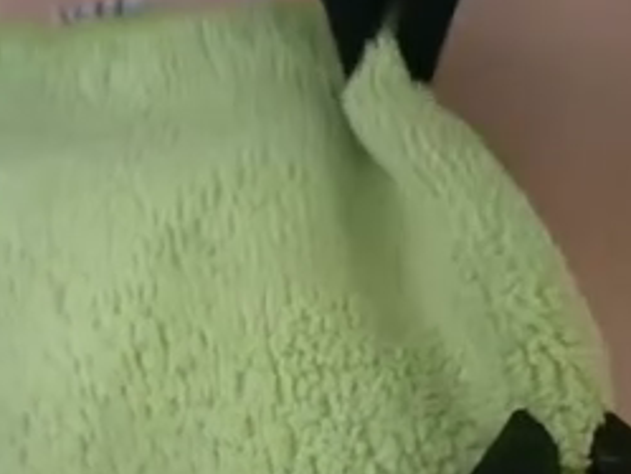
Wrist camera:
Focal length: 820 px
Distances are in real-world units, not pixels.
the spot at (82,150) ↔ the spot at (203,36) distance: 3.8 cm
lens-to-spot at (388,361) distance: 14.4 cm
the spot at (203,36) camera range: 19.8 cm
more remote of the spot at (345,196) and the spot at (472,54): The spot at (472,54)
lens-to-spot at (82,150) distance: 18.5 cm
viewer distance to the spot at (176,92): 19.2 cm
